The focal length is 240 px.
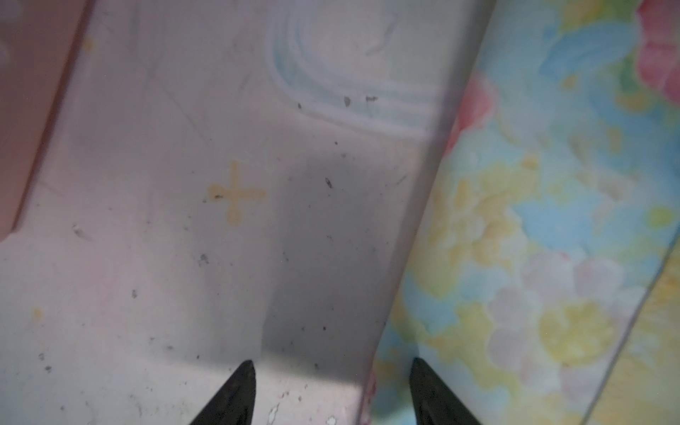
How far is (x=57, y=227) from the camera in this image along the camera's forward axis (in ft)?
0.364

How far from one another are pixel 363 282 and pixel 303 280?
0.085 feet

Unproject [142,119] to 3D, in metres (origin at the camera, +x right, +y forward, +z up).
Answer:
(-0.082, 0.103, 0.044)

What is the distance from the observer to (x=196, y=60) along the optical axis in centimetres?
9.8

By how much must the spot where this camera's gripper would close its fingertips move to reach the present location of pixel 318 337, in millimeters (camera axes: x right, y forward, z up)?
(-5, 12, 6)

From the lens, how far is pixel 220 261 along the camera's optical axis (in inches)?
4.20

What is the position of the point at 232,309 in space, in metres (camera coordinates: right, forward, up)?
(-0.045, 0.108, -0.034)

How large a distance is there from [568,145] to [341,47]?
90mm

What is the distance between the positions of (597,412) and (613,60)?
12.3 cm

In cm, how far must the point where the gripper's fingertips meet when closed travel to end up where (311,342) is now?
1.6

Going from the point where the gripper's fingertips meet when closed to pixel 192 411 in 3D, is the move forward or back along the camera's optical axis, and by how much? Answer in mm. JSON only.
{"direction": "forward", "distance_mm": 22}

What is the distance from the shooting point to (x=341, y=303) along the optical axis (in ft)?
0.341

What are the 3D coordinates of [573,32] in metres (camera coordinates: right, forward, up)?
(0.080, 0.080, 0.061)

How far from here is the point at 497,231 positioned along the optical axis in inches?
3.57

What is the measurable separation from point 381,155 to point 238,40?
7.2cm

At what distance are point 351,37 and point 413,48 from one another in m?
0.024

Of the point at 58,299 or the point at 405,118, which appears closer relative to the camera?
the point at 405,118

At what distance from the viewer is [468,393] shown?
0.100 meters

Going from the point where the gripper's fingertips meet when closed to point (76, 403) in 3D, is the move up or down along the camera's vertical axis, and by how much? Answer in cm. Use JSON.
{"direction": "down", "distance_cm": 3.2}

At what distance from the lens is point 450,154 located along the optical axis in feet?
0.303

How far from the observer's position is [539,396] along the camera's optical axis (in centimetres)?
9.7

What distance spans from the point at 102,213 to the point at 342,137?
113 millimetres

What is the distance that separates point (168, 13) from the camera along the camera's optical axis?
0.097 meters
